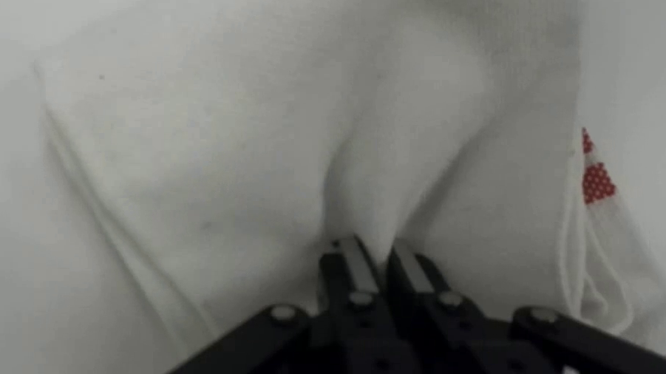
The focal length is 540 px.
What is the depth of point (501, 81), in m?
0.153
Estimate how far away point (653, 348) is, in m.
0.179
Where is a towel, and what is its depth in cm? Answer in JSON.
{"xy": [324, 98], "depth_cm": 16.0}
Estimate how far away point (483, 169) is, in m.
0.155
